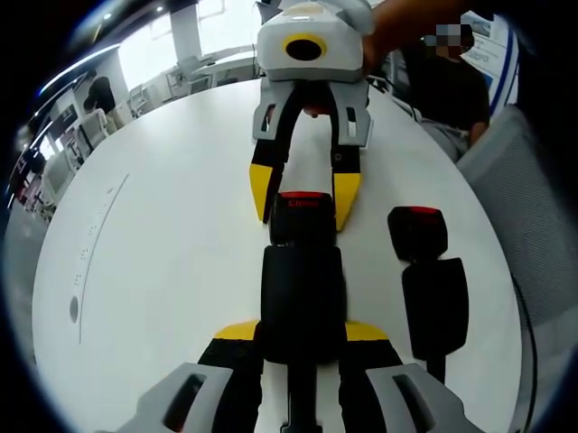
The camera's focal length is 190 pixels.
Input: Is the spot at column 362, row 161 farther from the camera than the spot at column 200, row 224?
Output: yes
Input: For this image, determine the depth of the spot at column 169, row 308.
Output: approximately 0.125 m
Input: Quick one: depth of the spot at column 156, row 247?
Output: approximately 0.155 m
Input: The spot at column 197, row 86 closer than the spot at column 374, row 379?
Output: no
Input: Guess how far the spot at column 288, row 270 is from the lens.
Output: approximately 0.112 m
